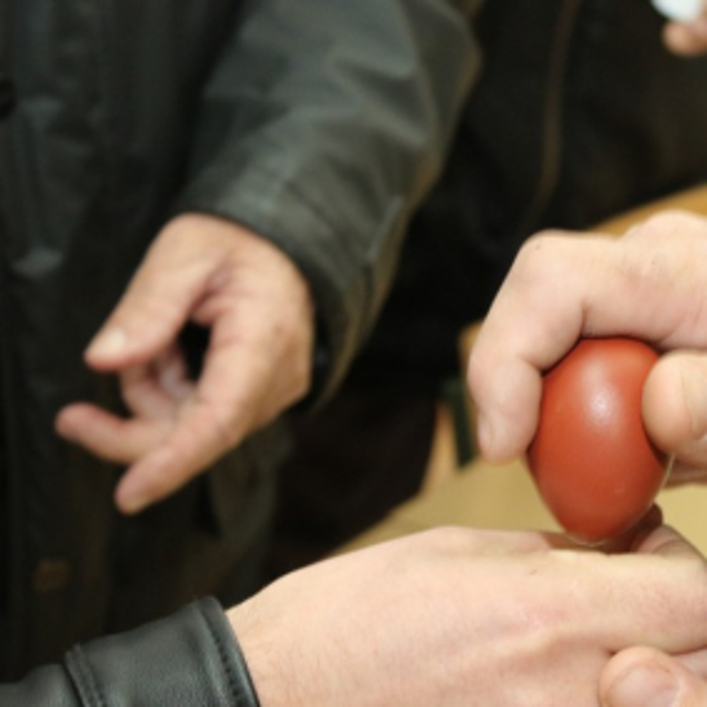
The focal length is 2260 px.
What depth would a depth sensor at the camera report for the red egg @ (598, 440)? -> 61.9 centimetres.
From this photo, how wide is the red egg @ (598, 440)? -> 3.5 centimetres.
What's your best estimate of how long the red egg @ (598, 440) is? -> 5.6 centimetres.
